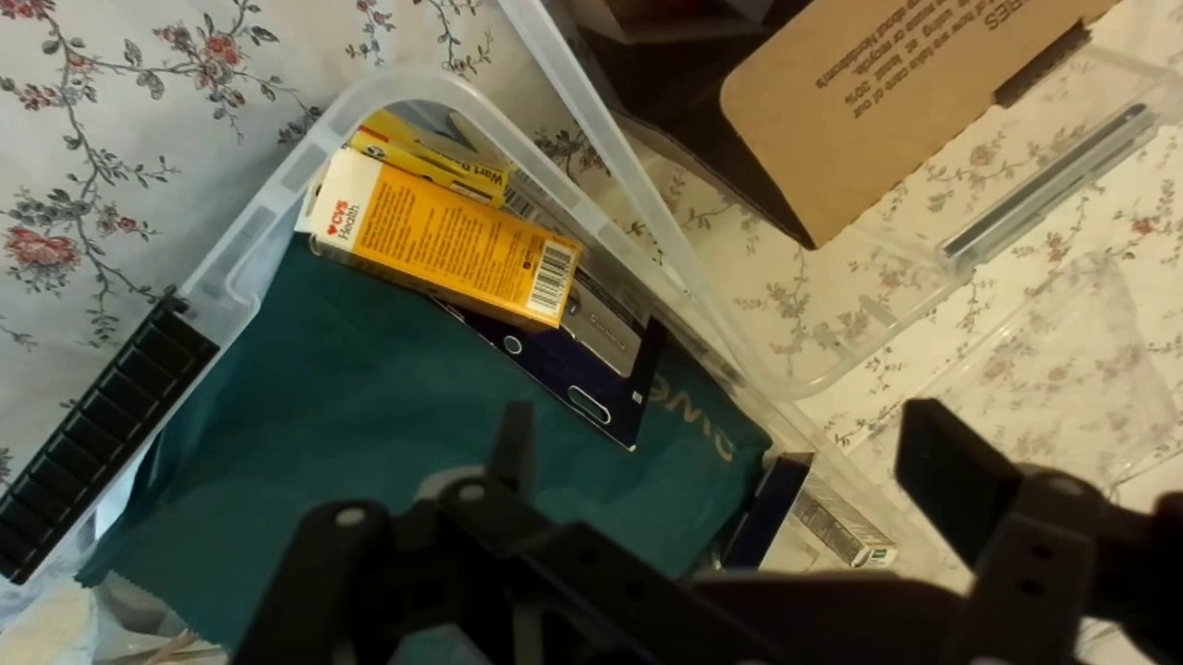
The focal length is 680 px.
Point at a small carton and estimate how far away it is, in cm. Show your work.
Pixel: (388, 223)
Opposite edges: (421, 291), (458, 194)
Size in the image = √((458 - 421)² + (291 - 194)²) = 104 px
Real size ≈ 5.3 cm
Depth = focal length × real size / size in the image = 680 × 5.3 / 104 = 34.7 cm
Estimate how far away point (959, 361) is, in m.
0.78
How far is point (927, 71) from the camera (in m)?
0.33
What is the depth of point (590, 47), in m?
0.49
